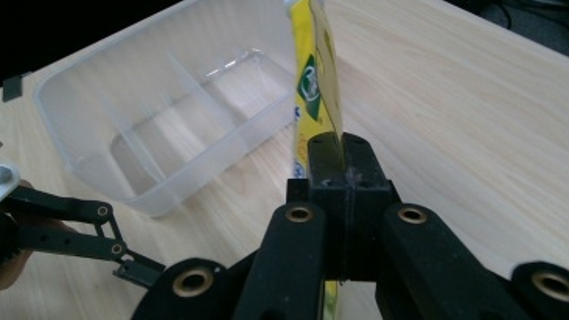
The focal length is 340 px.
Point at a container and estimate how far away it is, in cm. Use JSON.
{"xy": [167, 104], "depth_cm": 38.5}
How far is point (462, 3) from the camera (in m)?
1.34
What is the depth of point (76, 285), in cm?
27.5
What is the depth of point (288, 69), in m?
0.40
